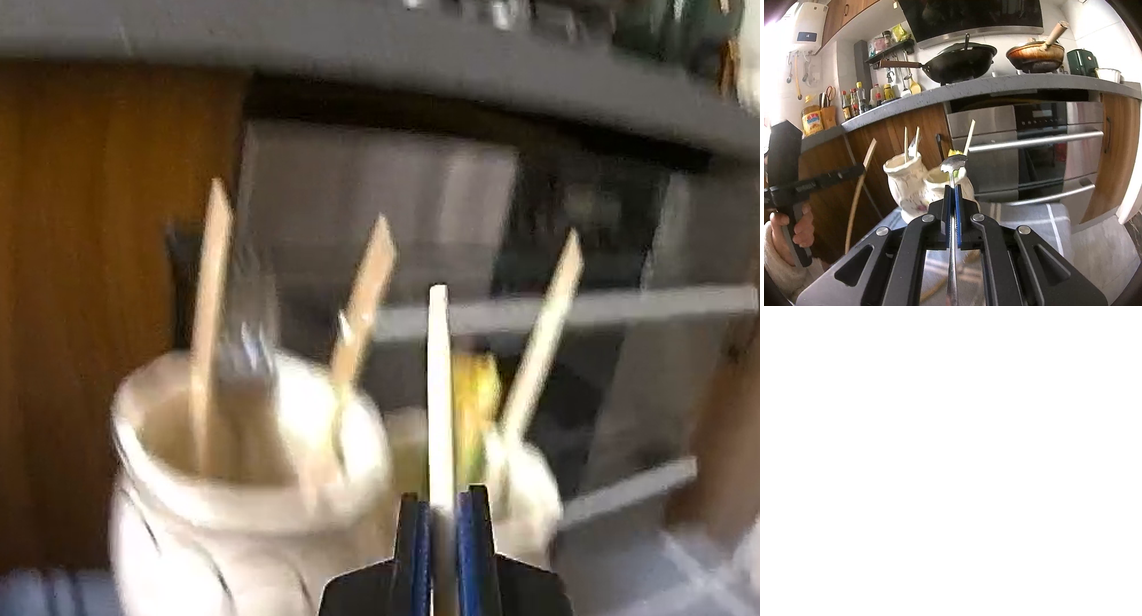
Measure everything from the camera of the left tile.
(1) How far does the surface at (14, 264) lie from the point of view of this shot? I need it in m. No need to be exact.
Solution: About 0.33 metres.
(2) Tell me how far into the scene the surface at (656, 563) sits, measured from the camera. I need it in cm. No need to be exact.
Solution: About 40 centimetres.
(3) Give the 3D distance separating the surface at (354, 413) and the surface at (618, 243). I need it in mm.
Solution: About 417 millimetres.
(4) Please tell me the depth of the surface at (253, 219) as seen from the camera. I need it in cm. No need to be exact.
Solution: About 40 centimetres.
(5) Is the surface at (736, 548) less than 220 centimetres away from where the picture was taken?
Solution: Yes.
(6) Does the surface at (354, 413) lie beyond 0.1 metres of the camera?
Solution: Yes.
